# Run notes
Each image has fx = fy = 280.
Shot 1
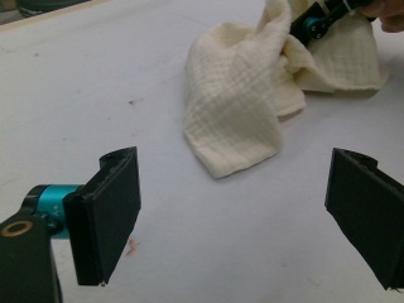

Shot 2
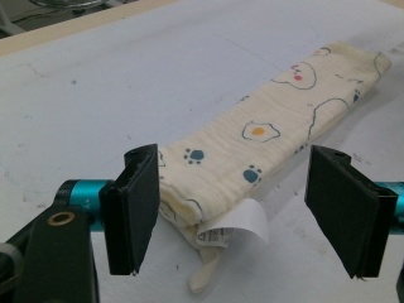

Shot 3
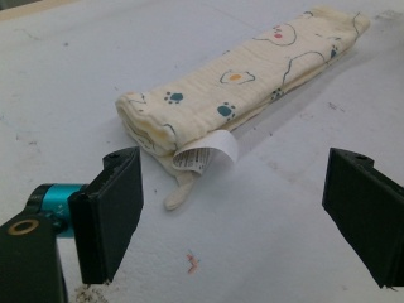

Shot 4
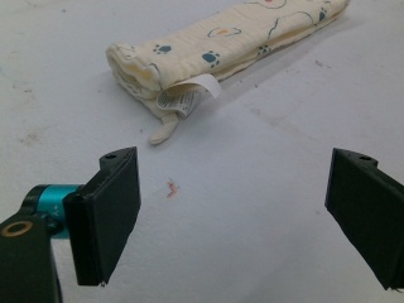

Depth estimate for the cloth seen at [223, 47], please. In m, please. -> Around 0.221 m
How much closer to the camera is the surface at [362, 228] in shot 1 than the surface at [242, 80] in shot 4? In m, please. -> 0.158 m
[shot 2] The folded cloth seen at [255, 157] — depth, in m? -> Around 0.198 m
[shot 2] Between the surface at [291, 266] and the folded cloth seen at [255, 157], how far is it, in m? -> Around 0.077 m
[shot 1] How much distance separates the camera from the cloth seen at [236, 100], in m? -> Around 0.212 m
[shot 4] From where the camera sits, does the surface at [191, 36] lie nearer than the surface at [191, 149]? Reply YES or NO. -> NO
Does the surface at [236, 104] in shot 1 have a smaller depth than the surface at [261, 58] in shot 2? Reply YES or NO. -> YES
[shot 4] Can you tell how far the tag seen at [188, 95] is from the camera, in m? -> Around 0.204 m
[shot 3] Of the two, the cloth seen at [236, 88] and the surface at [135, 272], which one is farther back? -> The cloth seen at [236, 88]
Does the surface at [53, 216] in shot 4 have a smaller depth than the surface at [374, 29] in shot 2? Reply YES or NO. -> YES
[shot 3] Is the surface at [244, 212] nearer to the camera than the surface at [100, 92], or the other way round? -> The surface at [244, 212]
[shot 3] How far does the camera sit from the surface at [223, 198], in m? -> Around 0.187 m
